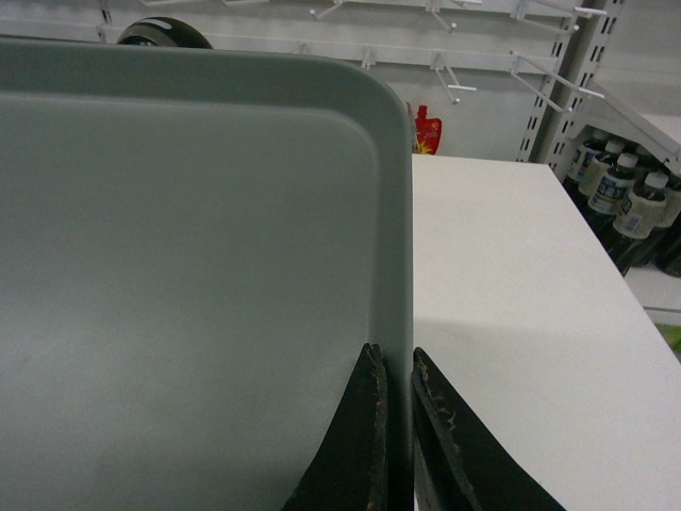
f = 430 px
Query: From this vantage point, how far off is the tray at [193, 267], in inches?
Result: Close to 4.8 inches.
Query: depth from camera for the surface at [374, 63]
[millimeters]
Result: 834 millimeters.
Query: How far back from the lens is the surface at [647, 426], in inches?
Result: That's 10.1 inches.
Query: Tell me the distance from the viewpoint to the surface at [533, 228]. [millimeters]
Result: Somewhere near 415 millimeters.
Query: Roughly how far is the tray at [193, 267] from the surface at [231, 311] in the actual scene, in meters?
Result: Best guess: 0.018 meters.
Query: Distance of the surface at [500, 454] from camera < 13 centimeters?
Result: yes
